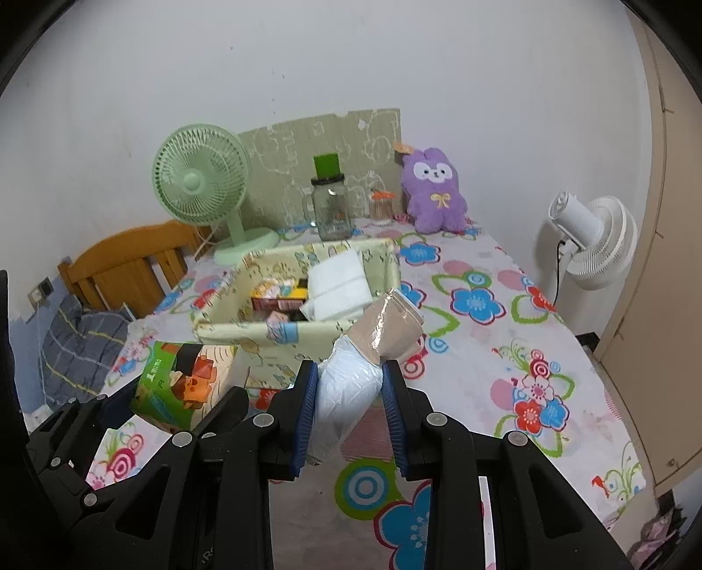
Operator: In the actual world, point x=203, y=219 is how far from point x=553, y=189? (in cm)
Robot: Roughly 94.9 centimetres
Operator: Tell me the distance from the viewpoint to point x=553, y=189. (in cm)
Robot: Roughly 59.9 centimetres
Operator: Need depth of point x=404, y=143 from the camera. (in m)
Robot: Roughly 0.574 metres
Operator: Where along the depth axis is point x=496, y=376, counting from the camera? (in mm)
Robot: Roughly 249 millimetres
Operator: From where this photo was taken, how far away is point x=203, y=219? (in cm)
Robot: Roughly 47.9 centimetres
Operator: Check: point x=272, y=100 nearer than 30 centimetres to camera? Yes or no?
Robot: No
